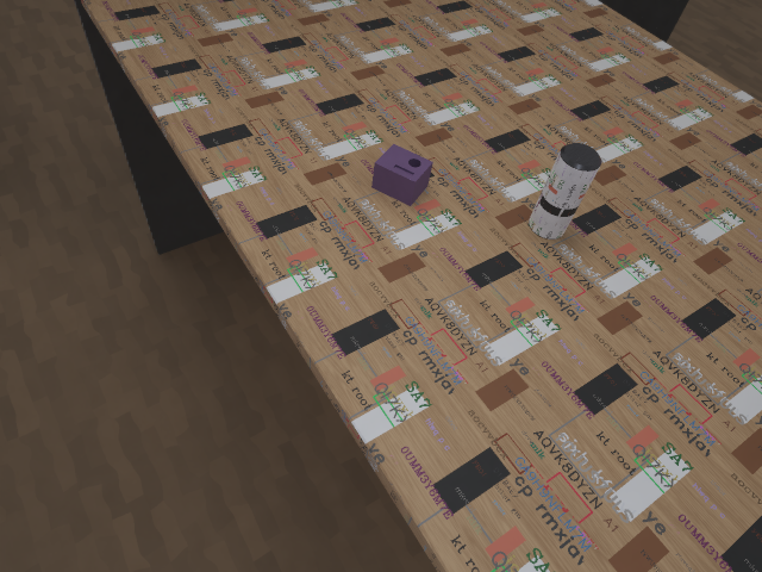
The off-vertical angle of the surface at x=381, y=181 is 0°.
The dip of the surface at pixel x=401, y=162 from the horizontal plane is 2°.
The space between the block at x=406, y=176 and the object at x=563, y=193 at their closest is 157 millimetres.
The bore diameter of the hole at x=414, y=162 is 19 millimetres.
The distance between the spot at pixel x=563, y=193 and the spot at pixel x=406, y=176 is 210 millimetres.
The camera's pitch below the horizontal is 52°.
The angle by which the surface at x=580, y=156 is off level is 0°.
